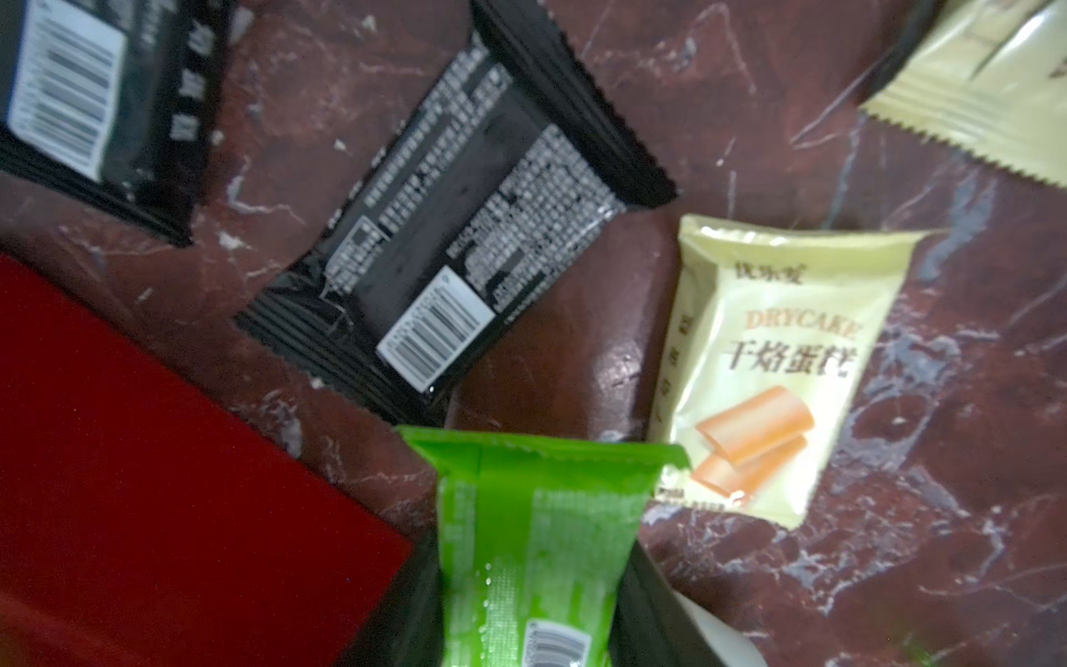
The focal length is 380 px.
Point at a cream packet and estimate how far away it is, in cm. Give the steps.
Position in the image: (767, 370)
Endpoints: (760, 519), (804, 231)
Size in pixels = sqrt((804 - 760)^2 + (519 - 231)^2) = 291 px
Real size: about 7.3 cm
Distance from the camera = focal length * real size / size in pixels = 380 * 7.3 / 291 = 9.5 cm
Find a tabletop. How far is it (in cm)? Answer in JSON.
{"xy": [924, 520], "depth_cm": 12.4}
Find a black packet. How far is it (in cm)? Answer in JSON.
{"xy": [462, 242], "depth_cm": 7.9}
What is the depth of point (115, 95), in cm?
7.0
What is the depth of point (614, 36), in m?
0.079
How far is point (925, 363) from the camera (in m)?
0.105
